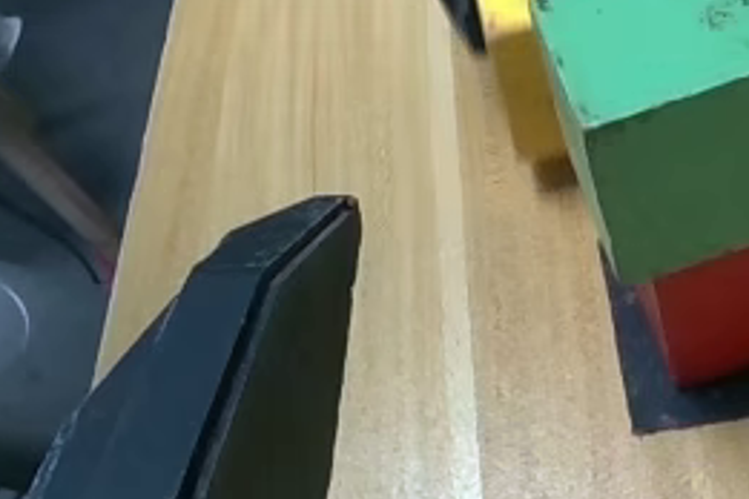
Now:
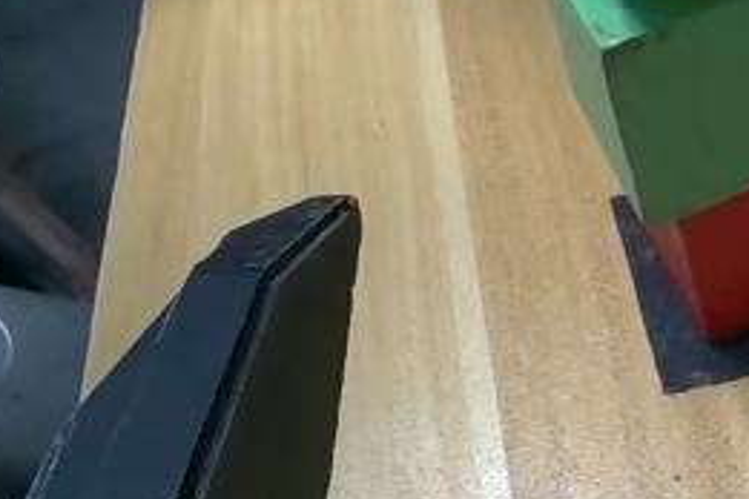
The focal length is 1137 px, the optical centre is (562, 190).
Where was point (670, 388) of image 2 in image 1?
[639, 429]
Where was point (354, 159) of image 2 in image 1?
[361, 184]
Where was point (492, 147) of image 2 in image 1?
[491, 182]
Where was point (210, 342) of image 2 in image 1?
on the gripper
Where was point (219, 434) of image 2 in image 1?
on the gripper
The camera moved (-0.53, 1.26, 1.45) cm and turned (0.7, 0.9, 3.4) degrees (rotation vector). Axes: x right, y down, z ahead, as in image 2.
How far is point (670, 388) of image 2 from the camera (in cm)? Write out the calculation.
Same point in image 1: (639, 429)
Lens distortion: small
With the camera's turn undone = (639, 429) rotated by (-0.7, -0.9, -3.4) degrees = (636, 439)
Shift in y = 439 - 388 = 51 px
Pixels from centre = 439 - 190 = 249 px
Depth = (focal length × move down - pixels from centre × move ahead) / shift = (1137 × 1.26 - 249 × 1.45) / 51 = (1432.62 - 361.05) / 51 = 1071.57 / 51 = 21.0 cm
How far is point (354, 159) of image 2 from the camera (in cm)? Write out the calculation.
Same point in image 1: (361, 184)
Lens distortion: small
With the camera's turn undone = (361, 184) rotated by (-0.7, -0.9, -3.4) degrees = (343, 210)
Shift in y = 210 - 159 = 51 px
Pixels from centre = 210 - 190 = 20 px
Depth = (focal length × move down - pixels from centre × move ahead) / shift = (1137 × 1.26 - 20 × 1.45) / 51 = (1432.62 - 29) / 51 = 1403.62 / 51 = 27.5 cm
